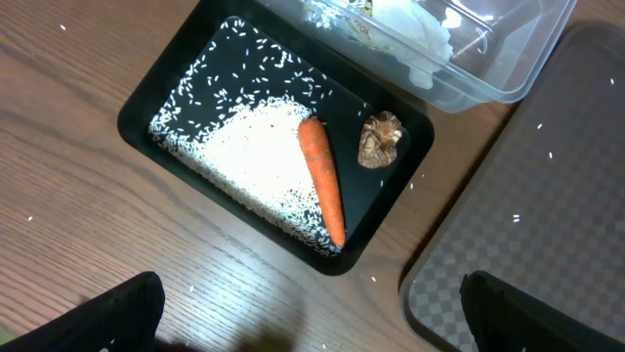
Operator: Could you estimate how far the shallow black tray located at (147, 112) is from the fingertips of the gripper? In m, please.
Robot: 0.316
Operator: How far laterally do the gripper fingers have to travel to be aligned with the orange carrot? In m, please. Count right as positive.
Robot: 0.008
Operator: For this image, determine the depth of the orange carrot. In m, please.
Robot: 0.327
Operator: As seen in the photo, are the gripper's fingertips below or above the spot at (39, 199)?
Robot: below
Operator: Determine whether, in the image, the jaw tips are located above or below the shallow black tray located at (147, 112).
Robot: below
